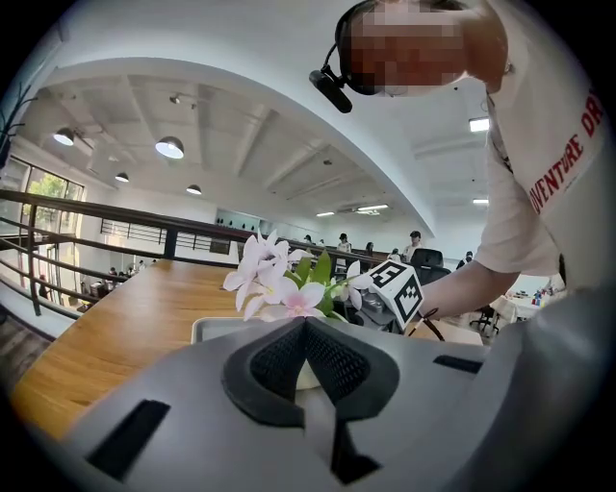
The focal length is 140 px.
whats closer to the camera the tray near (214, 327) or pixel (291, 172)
The tray near (214, 327).
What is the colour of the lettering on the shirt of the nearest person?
The lettering on the shirt is red.
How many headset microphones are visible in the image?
One microphone.
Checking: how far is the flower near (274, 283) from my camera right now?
Around 0.15 meters.
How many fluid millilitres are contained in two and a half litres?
2,500 millilitres.
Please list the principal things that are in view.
The view includes a gripper, pink and white flowers with green leaves, a wooden table, a person wearing a headset, a railing and ceiling lamps.
